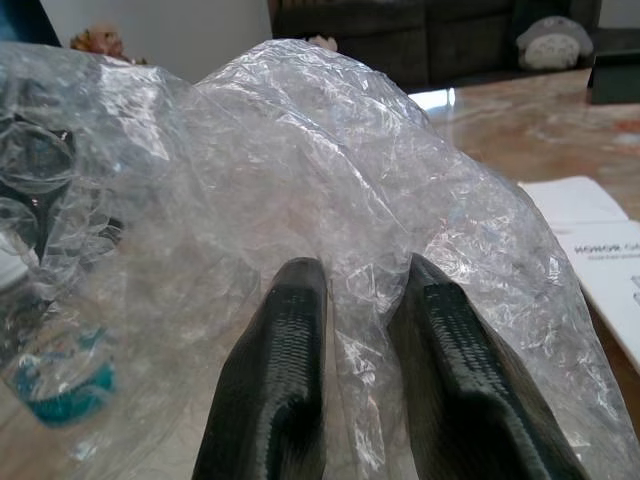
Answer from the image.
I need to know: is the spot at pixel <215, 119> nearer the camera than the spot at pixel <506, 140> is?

yes

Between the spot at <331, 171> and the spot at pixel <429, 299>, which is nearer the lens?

the spot at pixel <429, 299>

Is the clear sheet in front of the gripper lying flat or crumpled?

Crumpled

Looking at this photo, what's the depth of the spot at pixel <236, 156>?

11.5 centimeters

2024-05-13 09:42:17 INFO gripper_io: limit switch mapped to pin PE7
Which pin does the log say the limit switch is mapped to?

The log says the limit switch is mapped to pin PE7.

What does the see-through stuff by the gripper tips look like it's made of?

It looks like thin clear plastic film.

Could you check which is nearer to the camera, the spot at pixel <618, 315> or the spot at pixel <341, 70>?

the spot at pixel <341, 70>

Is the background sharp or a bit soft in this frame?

A bit soft

